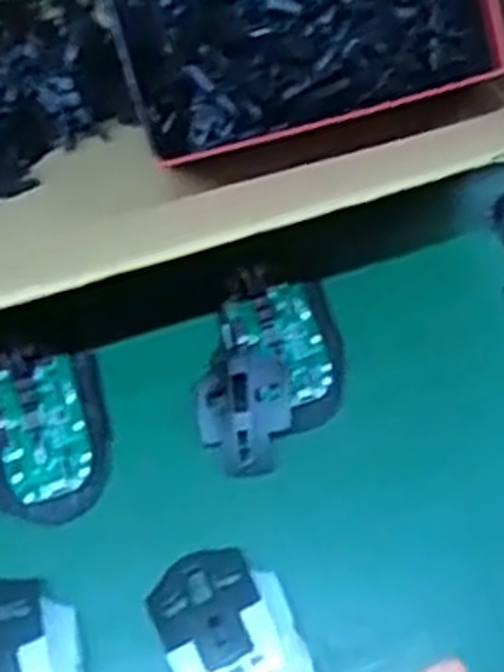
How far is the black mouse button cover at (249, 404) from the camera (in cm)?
55.4
